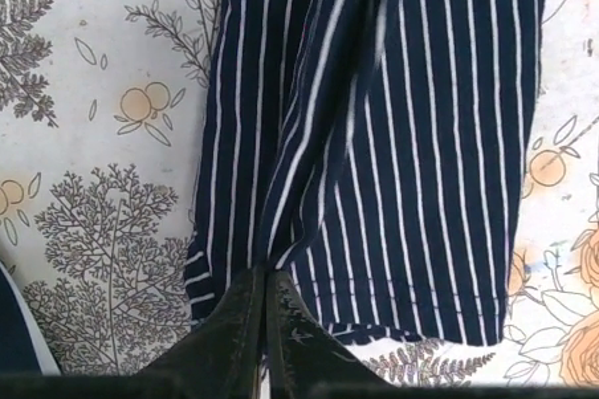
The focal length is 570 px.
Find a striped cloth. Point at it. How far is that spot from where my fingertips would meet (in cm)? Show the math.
Where the fingertips would meet: pixel (264, 284), depth: about 14.9 cm
Striped cloth: pixel (374, 84), depth: about 17.0 cm
Forward = object depth - fingertip depth = 17.0 - 14.9 = 2.1 cm
Right of the fingertips: about 3.2 cm
Down from the fingertips: about -5.7 cm
Total distance = sqrt(forward^2 + right^2 + down^2) = sqrt(2.1^2 + 3.2^2 + (-5.7)^2) = 6.9 cm
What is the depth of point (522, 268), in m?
0.199
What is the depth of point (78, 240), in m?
0.196
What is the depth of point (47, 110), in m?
0.182
